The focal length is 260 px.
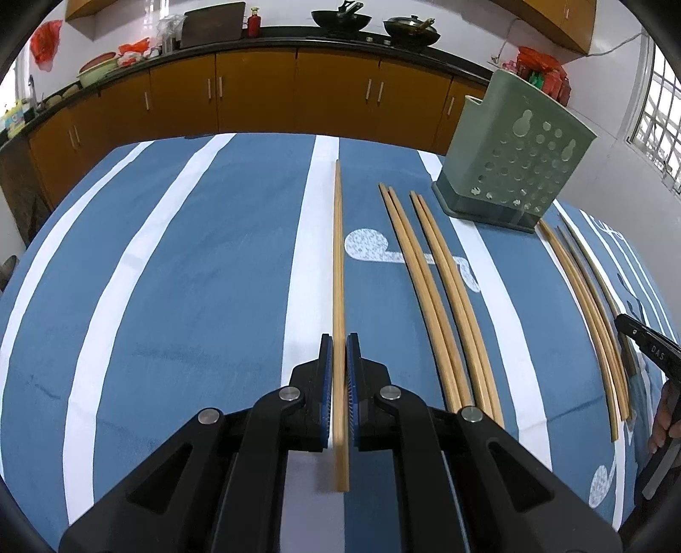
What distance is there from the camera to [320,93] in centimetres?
102.1

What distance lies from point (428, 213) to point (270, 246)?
0.135 m

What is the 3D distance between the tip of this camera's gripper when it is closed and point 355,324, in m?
0.017

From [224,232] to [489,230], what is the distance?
0.768ft

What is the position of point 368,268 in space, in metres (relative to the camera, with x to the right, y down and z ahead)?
(0.019, -0.005, 0.170)

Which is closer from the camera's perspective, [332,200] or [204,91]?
[332,200]

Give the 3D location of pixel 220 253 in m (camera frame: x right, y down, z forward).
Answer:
(-0.078, -0.015, 0.160)

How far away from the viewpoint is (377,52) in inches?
34.13

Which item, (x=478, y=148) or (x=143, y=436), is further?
(x=478, y=148)

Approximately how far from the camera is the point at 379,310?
0.151 m

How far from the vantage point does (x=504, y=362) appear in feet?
0.449

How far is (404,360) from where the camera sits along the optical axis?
0.435 feet

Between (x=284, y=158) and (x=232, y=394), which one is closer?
(x=232, y=394)

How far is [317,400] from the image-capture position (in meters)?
0.077

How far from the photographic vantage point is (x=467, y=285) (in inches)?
6.82

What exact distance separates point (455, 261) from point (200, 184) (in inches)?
9.01

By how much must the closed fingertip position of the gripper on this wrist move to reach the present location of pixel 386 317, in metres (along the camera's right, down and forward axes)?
(0.027, -0.011, 0.018)

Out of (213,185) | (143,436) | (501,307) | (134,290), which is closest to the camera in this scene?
(143,436)

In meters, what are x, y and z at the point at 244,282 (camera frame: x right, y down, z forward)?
(-0.057, 0.004, 0.150)

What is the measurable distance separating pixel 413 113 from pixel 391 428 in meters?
1.421

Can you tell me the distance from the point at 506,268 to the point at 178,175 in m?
0.319

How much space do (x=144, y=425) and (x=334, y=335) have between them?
0.113 m

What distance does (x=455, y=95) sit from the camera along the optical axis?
40.37 inches

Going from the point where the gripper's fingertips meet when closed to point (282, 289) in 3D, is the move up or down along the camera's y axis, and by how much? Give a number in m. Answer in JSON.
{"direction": "up", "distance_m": 0.027}

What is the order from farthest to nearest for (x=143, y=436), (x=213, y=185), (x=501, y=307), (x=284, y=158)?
1. (x=284, y=158)
2. (x=213, y=185)
3. (x=501, y=307)
4. (x=143, y=436)

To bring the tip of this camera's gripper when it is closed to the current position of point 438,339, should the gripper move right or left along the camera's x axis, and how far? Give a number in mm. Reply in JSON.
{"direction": "right", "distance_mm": 56}

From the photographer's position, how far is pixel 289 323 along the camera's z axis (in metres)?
0.137
